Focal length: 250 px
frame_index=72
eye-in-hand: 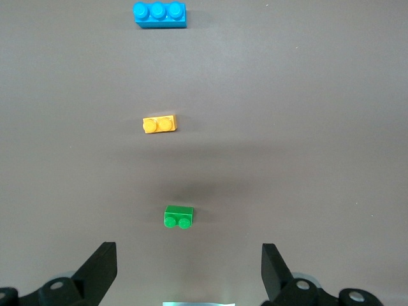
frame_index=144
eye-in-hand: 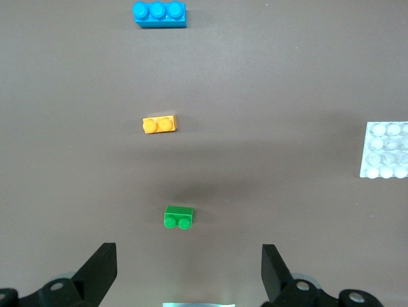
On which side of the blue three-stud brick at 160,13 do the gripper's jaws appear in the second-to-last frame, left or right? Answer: Right
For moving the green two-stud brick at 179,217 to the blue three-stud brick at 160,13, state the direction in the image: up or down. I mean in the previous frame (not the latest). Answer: Up
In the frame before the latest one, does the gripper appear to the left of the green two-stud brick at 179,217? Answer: No
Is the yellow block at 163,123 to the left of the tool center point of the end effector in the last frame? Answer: Yes
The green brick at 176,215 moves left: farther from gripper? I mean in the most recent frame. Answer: Yes
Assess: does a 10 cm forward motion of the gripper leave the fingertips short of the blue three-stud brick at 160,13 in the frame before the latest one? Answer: Yes
